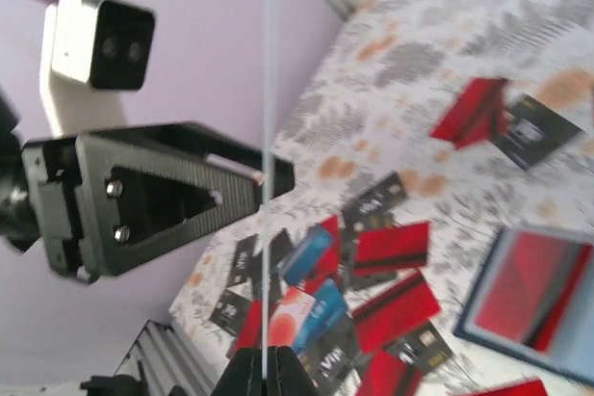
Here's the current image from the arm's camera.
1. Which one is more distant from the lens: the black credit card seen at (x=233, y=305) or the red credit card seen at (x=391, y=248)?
the black credit card
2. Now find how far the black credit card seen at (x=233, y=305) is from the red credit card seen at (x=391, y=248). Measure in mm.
260 mm
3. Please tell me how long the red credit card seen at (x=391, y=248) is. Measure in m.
0.08 m
